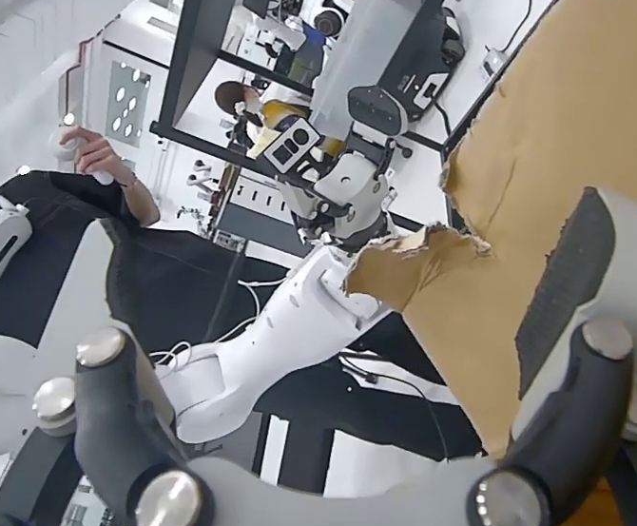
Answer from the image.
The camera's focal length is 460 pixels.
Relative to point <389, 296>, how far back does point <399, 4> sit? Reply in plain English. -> Roughly 36.0 cm farther from the camera.
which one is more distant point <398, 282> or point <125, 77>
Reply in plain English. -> Point <125, 77>, it's more distant.
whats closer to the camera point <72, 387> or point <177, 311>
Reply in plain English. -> Point <72, 387> is in front.
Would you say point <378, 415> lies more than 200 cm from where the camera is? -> no
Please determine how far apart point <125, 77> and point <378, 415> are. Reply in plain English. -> Close to 443.5 cm.
